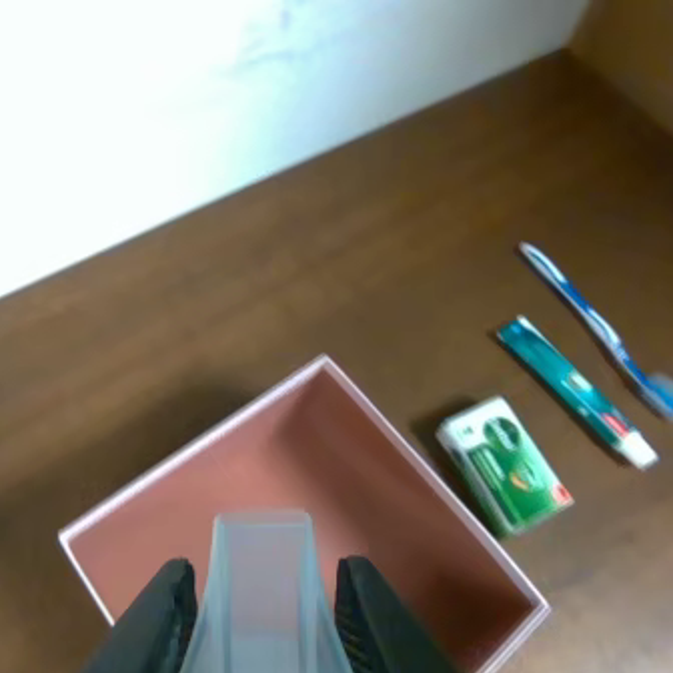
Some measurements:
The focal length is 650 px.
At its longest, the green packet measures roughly 9.0 centimetres.
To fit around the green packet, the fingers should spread 5.7 centimetres.
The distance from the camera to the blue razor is 51.5 centimetres.
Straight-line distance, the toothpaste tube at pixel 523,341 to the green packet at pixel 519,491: 13.7 centimetres.
